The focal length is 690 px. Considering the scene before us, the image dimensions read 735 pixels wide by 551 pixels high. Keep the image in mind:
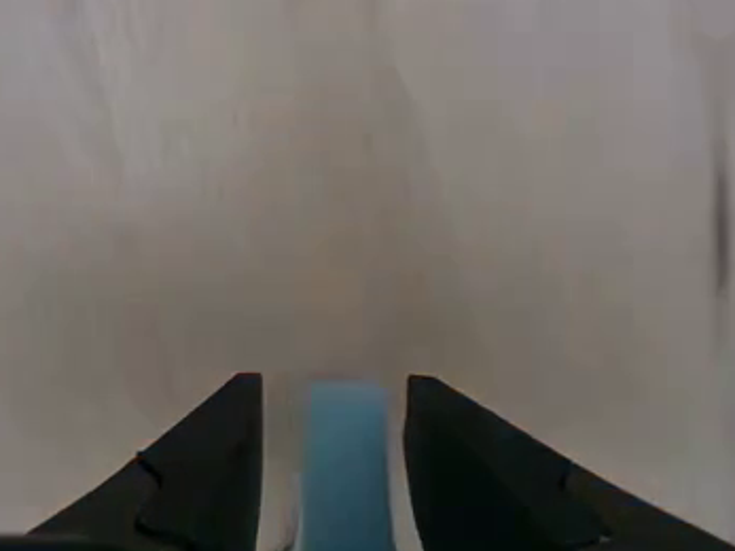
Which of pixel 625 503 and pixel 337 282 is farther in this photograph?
pixel 337 282

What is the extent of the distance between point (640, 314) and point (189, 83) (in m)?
0.09

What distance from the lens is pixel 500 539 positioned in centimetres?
7.3

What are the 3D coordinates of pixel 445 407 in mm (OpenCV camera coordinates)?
(10, 18, 93)

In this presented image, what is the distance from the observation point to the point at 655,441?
5.08 inches

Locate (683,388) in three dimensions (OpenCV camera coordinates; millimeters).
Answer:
(54, 20, 128)

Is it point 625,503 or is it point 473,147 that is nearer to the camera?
point 625,503

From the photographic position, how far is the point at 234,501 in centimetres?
7.4

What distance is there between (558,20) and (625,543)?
85 millimetres

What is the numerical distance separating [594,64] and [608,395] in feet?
0.18

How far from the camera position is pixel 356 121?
0.379 feet

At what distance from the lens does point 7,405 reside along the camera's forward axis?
11.6cm

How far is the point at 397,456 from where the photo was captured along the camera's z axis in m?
0.12

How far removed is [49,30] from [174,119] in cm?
2.5

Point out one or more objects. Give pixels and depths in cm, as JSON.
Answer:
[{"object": "pale-blue plastic staple remover", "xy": [339, 501], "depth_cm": 12.4}]

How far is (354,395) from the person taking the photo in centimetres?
12.2

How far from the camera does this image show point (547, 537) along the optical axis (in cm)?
6.4
